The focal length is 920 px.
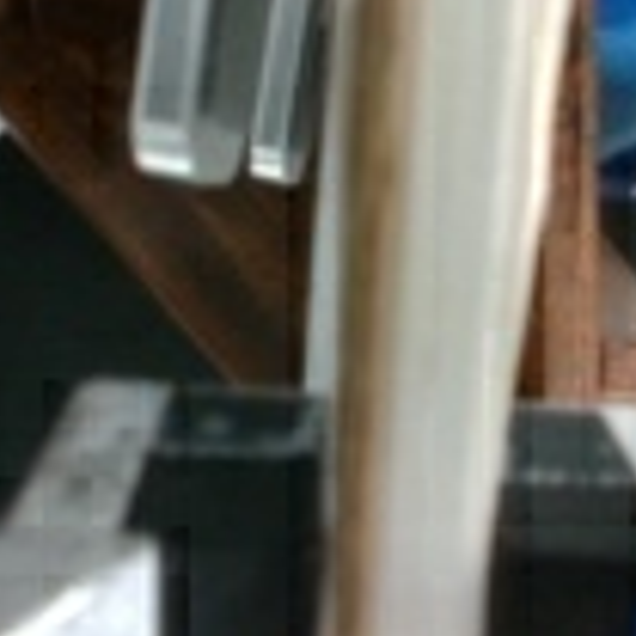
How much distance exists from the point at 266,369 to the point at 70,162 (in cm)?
10.4

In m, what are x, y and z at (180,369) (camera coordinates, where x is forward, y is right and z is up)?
(0.581, -0.086, -0.033)

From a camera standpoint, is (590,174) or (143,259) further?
(143,259)

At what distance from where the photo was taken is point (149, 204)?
345 millimetres

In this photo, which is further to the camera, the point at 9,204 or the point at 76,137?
the point at 9,204

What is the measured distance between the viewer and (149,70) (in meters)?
0.064

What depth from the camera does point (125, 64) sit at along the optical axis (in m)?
0.349

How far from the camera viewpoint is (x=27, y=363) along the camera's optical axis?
1.926 ft

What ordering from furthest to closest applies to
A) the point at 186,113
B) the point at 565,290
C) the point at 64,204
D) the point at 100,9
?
the point at 64,204, the point at 100,9, the point at 565,290, the point at 186,113

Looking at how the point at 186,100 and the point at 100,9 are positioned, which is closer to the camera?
the point at 186,100

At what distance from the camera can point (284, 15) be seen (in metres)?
0.107

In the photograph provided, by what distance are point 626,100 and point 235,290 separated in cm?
15.0

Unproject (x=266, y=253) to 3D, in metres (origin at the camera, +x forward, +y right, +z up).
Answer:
(0.346, -0.019, 0.024)

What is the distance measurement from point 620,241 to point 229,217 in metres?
0.166

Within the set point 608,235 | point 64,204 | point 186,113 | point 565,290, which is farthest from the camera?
point 64,204

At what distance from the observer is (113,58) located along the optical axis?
0.349 m

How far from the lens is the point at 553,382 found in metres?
0.194

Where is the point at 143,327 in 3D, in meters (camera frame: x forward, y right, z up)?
(0.579, -0.108, -0.006)

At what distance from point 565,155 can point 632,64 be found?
74 mm

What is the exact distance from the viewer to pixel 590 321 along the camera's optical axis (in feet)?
0.647

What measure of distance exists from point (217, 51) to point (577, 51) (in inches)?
6.34

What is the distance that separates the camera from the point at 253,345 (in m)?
0.343

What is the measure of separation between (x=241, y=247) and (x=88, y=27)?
0.095m
